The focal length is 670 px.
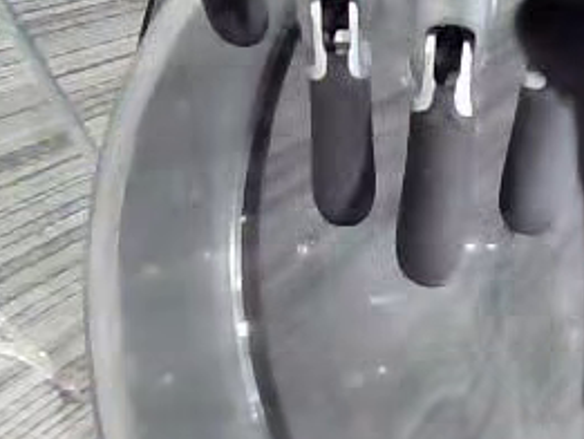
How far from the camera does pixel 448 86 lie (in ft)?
0.488

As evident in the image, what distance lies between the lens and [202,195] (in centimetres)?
19.5

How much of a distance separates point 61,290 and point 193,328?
42.3 centimetres

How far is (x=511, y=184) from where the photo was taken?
16.7 centimetres

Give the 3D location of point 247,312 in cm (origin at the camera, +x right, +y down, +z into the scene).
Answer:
(-1.1, 2.4, 18.5)

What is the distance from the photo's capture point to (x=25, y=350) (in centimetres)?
54.1

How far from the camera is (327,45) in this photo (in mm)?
155

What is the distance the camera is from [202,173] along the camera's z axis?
218mm

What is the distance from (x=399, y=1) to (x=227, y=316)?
11.3cm

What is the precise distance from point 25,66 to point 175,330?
477 millimetres

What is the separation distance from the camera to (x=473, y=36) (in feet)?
0.469

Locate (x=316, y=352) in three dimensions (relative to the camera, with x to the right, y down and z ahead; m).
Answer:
(0.008, 0.039, 0.205)

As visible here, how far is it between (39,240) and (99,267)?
1.427ft

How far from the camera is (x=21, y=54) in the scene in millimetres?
581

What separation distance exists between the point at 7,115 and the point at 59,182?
0.061m

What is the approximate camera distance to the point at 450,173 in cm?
16.1

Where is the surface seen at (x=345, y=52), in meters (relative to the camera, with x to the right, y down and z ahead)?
(0.012, -0.038, 0.152)

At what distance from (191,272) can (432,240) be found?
6.1 centimetres
